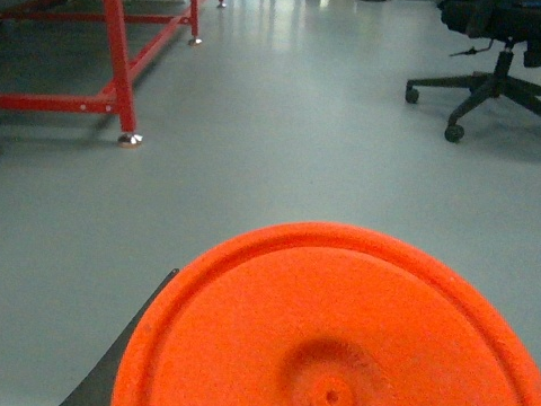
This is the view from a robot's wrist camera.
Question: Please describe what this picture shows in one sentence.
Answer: The picture shows a large, round orange object in the foreground above a smooth grey floor, with part of a red frame at the upper left and the base of a black wheeled chair at the upper right.

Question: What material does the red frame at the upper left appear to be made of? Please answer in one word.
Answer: Metal

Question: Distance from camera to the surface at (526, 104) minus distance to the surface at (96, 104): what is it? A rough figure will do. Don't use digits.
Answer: Two hundred ninety-nine millimetres.

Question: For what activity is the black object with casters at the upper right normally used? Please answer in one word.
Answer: Sitting

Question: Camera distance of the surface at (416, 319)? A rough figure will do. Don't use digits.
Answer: Seventy-five millimetres.

